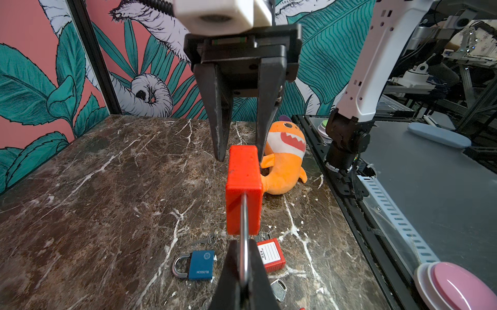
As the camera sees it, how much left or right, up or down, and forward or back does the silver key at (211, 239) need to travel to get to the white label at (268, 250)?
right by 9.7 centimeters, down by 0.3 centimeters, back by 2.8 centimeters
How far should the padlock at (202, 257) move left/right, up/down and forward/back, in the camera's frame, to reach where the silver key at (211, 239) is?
right by 0.7 centimeters, up by 0.9 centimeters, forward by 3.6 centimeters
